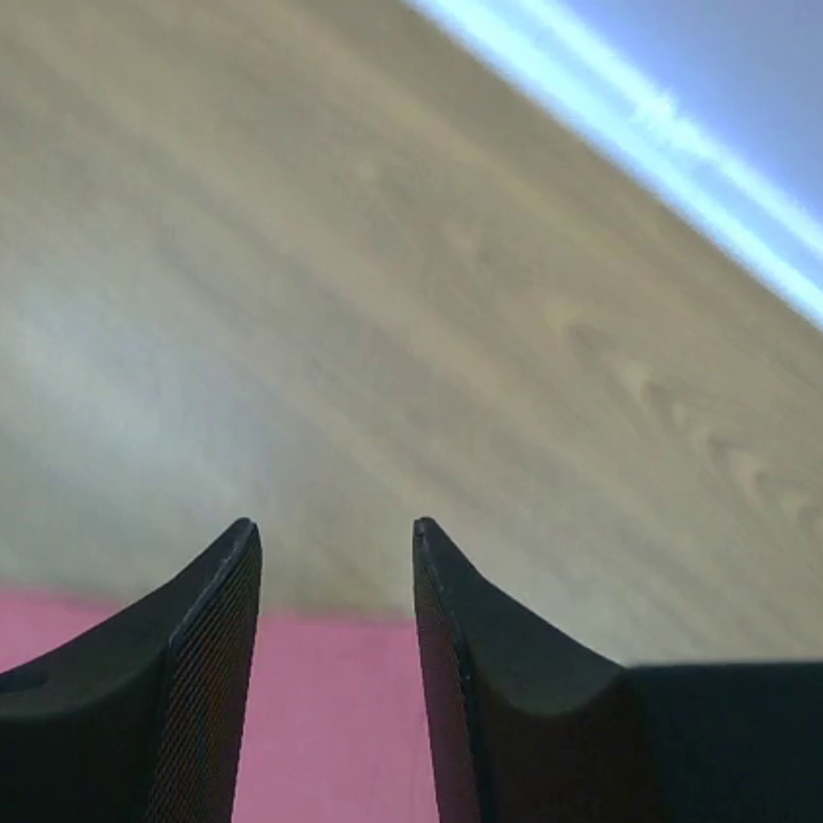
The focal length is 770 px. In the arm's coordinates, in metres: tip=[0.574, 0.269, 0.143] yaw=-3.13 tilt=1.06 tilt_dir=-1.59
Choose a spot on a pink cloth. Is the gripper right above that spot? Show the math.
Pink cloth: at (333, 818)
Spot straight below the gripper: (329, 555)
Offset right in the image ≈ 0.001 m
Offset up in the image ≈ -0.087 m
Image right, in the arm's axes = (cos(yaw), sin(yaw)) = (cos(-3.13), sin(-3.13)) = (-1.000, -0.012)
Image up, in the arm's axes = (-sin(yaw), cos(yaw)) = (0.012, -1.000)
Move = offset right × image right + offset up × image up = 0.001 × (-1.000, -0.012) + (-0.087) × (0.012, -1.000) = (-0.002, 0.087) m
New position = tip + move = (0.574, 0.269) + (-0.002, 0.087) = (0.572, 0.356) m
Distance to move = √((-0.002)² + 0.087²) = 0.087 m
Lined up (within 0.02 m)? 0.087 ≥ 0.02, so no
